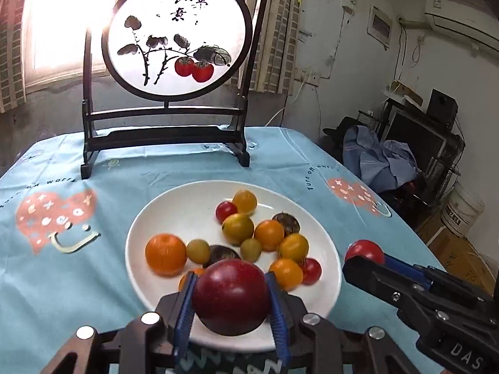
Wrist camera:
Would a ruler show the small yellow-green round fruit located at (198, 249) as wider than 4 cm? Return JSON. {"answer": false}
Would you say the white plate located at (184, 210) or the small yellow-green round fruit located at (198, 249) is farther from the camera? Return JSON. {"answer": "white plate"}
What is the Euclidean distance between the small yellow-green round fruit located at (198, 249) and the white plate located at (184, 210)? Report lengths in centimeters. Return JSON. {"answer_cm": 10.9}
